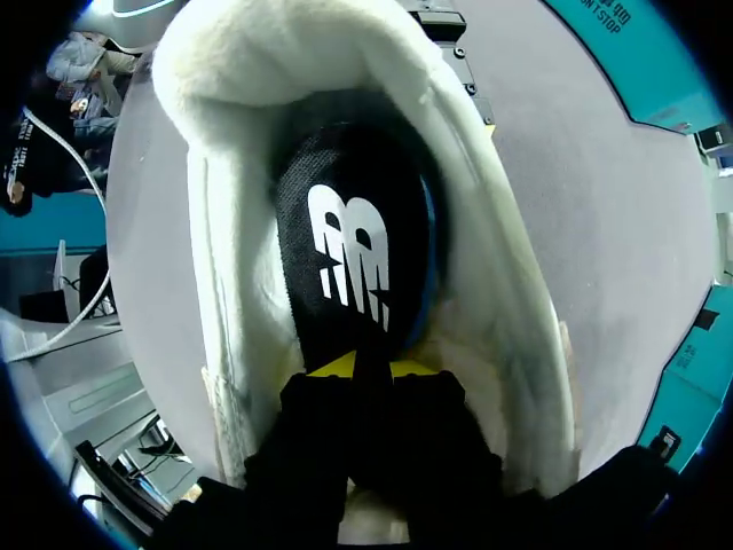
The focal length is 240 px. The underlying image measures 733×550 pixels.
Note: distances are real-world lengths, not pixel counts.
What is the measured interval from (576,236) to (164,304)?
32.4 cm

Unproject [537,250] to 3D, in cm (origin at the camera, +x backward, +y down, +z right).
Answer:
(-12.1, -0.8, 9.9)

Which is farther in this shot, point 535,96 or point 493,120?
point 535,96

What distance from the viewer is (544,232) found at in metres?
0.119

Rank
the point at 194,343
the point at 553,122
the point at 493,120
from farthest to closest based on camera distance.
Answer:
the point at 194,343 → the point at 553,122 → the point at 493,120

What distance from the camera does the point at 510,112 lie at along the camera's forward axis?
4.59 inches

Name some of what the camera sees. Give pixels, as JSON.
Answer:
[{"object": "insole", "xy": [356, 251]}]

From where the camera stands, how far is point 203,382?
153 mm

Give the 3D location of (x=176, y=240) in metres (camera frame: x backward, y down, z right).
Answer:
(-0.149, -0.019, -0.157)

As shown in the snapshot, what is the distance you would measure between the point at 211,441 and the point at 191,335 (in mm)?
130

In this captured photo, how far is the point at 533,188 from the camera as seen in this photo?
119 mm

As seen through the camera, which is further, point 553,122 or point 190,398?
point 190,398

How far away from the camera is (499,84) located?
0.115m

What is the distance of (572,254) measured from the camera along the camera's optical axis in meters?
0.117

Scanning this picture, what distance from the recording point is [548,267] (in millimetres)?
120

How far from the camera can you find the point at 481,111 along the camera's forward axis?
81 millimetres

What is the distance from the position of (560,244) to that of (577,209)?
3.1 cm

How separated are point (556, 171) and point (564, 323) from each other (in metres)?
0.099
